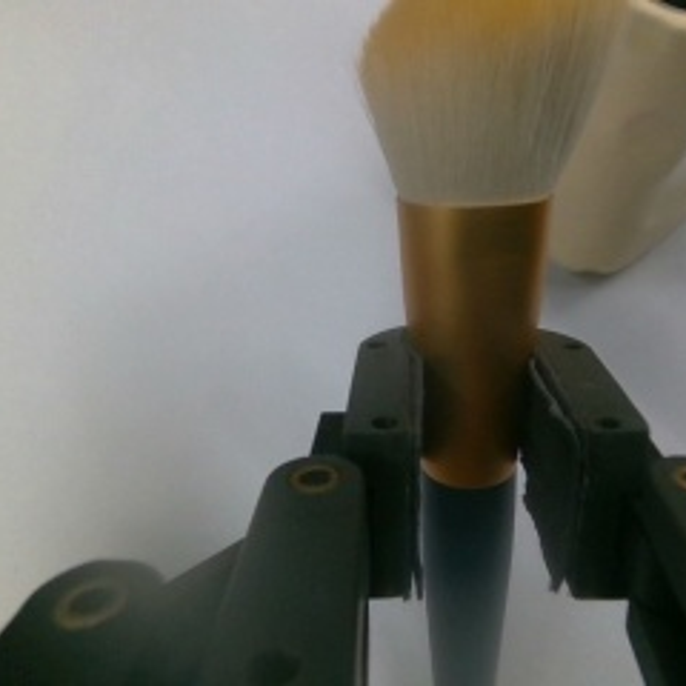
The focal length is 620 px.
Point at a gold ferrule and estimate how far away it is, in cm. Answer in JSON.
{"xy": [473, 335], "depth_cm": 8.0}
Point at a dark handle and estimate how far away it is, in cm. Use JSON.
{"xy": [467, 570], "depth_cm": 9.8}
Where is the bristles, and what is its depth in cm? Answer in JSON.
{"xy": [490, 98], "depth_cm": 6.9}
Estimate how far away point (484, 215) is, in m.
0.074
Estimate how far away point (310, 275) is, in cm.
23.7
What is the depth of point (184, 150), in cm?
26.6
